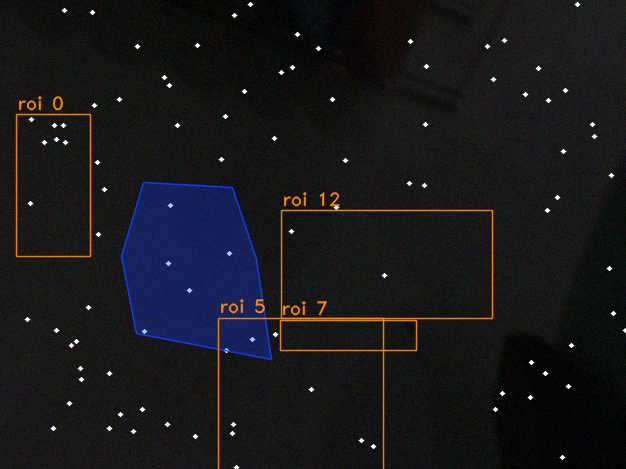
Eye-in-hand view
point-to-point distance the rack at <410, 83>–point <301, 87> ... 3 inches.
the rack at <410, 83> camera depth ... 14 inches.
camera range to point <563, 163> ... 14 inches.
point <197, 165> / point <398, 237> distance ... 4 inches.
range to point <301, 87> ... 13 inches.
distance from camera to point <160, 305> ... 9 inches.
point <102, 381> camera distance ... 9 inches.
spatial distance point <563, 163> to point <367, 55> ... 5 inches.
